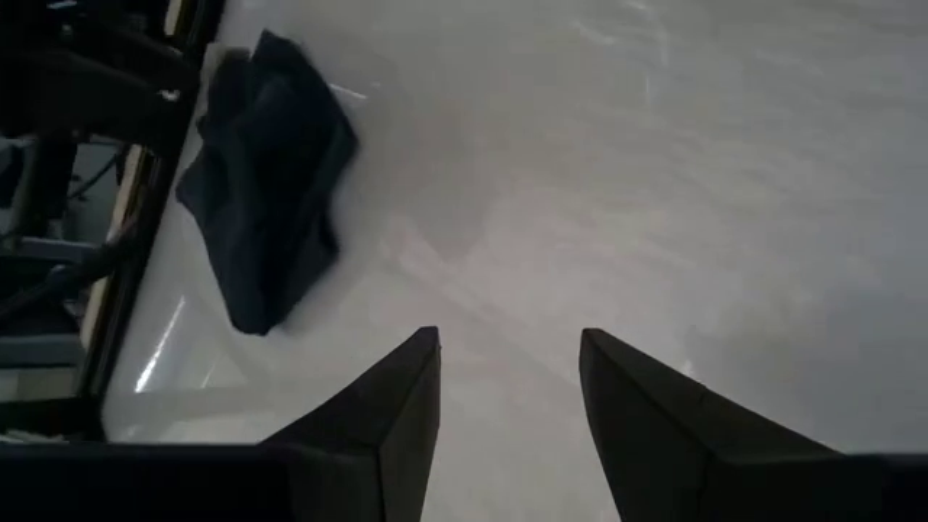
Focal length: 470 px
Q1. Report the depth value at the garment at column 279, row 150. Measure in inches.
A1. The depth is 13.6 in.

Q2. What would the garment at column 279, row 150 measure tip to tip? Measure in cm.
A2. 20.3 cm end to end.

